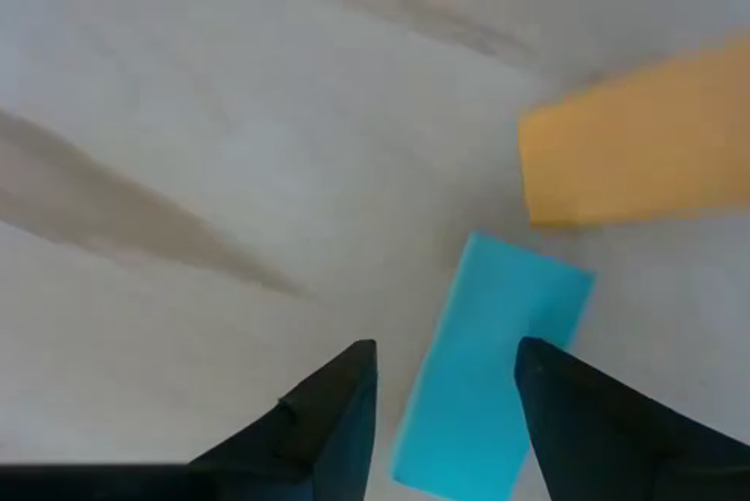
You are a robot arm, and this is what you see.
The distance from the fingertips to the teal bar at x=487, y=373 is 0.4 inches.
